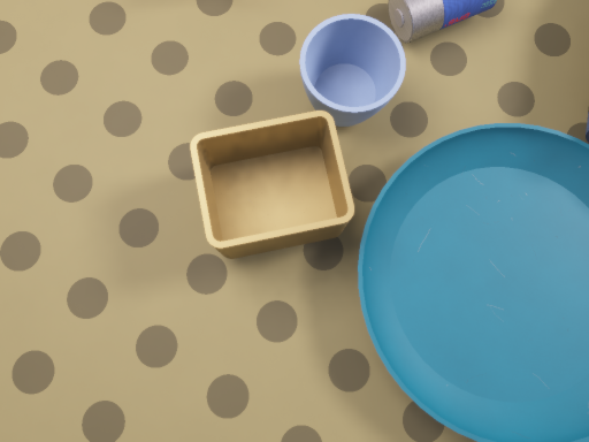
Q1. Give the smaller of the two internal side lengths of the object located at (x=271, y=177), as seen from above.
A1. 6 cm

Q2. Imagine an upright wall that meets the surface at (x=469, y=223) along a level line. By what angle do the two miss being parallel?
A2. 90 deg

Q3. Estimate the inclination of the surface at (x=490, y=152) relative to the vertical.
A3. 52 deg

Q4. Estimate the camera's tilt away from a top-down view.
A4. 11 deg

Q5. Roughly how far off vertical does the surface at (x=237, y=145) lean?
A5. 0 deg

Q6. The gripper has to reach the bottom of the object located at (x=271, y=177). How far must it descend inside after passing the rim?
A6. 5 cm

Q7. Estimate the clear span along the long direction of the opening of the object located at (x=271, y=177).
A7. 7 cm

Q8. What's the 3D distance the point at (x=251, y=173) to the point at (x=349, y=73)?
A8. 9 cm

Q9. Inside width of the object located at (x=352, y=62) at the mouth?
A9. 5 cm

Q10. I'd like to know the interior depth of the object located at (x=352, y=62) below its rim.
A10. 4 cm

